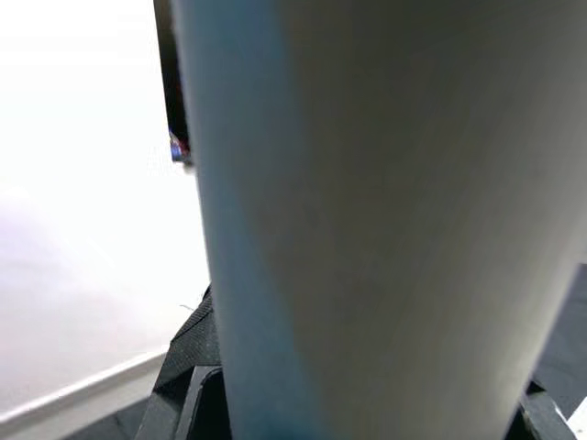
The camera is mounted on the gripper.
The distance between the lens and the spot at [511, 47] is 0.038 m.
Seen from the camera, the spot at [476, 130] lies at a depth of 0.039 m.
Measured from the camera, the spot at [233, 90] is 0.042 m away.
